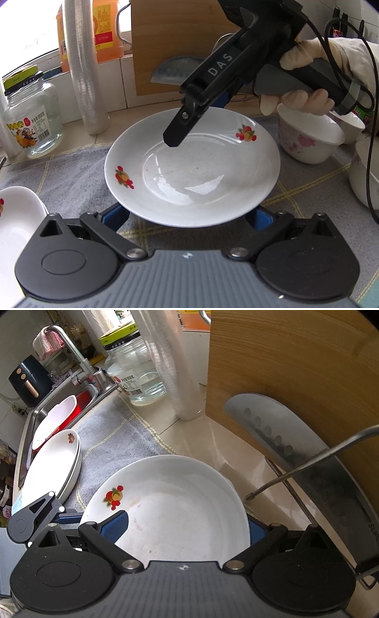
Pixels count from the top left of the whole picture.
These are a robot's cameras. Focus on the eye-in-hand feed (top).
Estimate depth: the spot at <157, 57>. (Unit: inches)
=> 9.1
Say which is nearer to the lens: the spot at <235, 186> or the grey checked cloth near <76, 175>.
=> spot at <235, 186>
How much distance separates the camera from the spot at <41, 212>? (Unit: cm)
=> 10.7
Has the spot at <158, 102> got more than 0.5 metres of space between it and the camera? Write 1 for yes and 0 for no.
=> 0
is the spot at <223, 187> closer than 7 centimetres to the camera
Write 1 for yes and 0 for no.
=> 0
